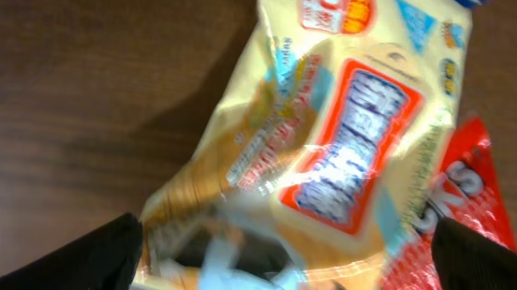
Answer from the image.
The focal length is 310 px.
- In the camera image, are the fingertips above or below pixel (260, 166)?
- Below
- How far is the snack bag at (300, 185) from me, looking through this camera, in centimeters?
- 14.3 centimeters
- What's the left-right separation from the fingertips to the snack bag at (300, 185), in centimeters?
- Right 0.7 centimeters
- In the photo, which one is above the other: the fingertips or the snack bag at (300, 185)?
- The snack bag at (300, 185)
